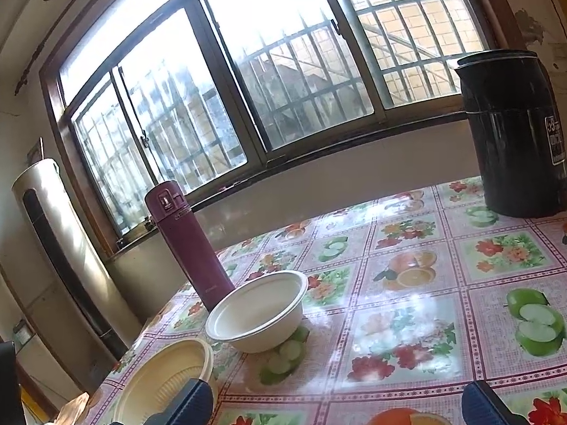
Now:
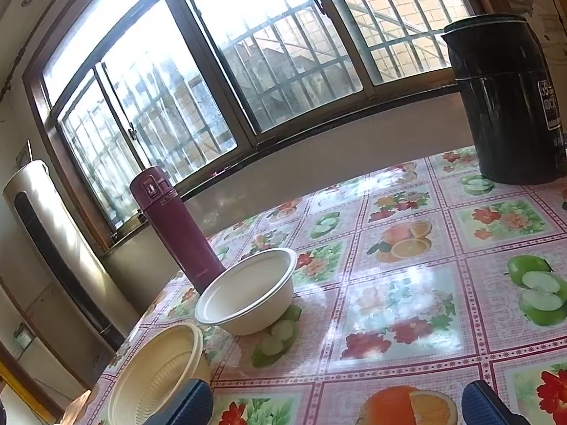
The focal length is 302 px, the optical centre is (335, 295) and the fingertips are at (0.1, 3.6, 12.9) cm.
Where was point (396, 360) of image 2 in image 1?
[398, 384]
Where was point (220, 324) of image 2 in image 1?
[230, 341]
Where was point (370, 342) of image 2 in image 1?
[374, 366]
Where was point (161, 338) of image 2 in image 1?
[170, 351]
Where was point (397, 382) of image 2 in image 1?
[399, 404]
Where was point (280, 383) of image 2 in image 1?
[287, 400]
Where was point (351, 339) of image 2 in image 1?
[356, 362]
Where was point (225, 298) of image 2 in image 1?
[235, 316]
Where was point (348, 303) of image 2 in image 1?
[354, 328]
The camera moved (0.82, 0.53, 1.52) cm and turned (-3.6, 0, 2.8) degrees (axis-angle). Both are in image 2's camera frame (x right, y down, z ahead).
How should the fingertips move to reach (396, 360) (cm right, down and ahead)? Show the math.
Match in image 1: (398, 384)
Lens distortion: small
Corrected for the turn = (398, 384) rotated by (3.6, 0, -2.8) degrees = (401, 361)
Shift in x = 401 - 396 = 5 px, too small to triangulate
Estimated depth ≈ 21.5 cm
Right of the camera ≈ 4.5 cm
Down from the camera ≈ 4.8 cm
From the fingertips = (right, down, depth) - fingertips = (4.5, 4.8, 21.5) - (0.1, 3.6, 12.9) = (4.4, 1.2, 8.6) cm
Is that point where the fingertips would close? no
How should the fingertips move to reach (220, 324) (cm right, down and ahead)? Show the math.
Match in image 1: (230, 341)
Lens distortion: too large to triangulate
Estimated depth ≈ 28.3 cm
Right of the camera ≈ -11.4 cm
Down from the camera ≈ 2.9 cm
From the fingertips = (right, down, depth) - fingertips = (-11.4, 2.9, 28.3) - (0.1, 3.6, 12.9) = (-11.5, -0.7, 15.4) cm
Is that point where the fingertips would close? no
